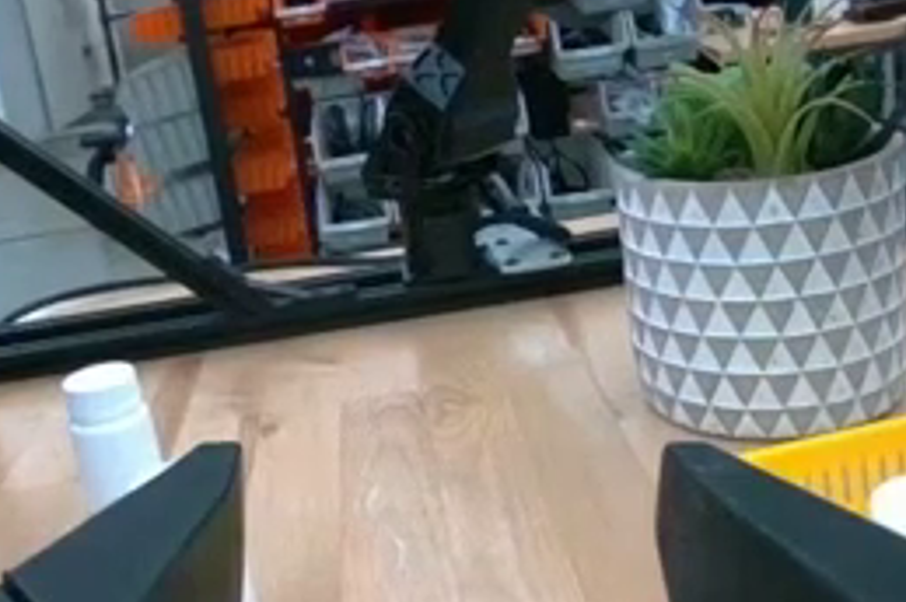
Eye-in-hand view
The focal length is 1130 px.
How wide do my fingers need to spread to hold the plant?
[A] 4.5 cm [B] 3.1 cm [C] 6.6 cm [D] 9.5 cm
[D]
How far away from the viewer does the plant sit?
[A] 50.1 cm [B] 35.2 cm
[A]
